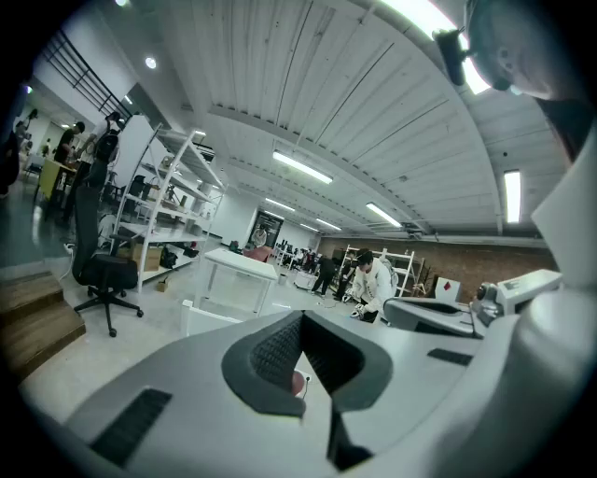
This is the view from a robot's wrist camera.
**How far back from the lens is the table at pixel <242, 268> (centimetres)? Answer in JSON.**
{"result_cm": 144}

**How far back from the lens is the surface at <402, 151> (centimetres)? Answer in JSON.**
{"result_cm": 164}

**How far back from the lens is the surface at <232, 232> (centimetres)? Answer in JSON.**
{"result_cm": 583}

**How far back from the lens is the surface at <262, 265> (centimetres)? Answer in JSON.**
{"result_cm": 187}

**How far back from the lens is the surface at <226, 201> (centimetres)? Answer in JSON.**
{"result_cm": 565}

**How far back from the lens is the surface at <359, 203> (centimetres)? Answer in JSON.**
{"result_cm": 385}

